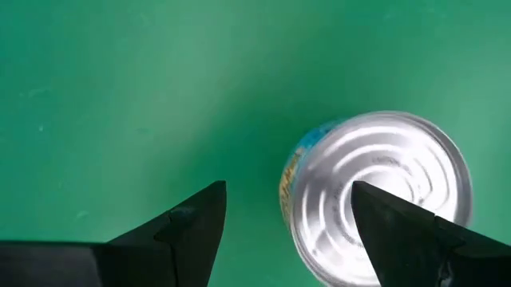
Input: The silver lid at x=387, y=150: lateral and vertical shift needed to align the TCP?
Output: Move the gripper 0.048 m right and 0.014 m up.
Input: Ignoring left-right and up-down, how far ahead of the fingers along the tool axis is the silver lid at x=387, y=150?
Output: 0.011 m or so.
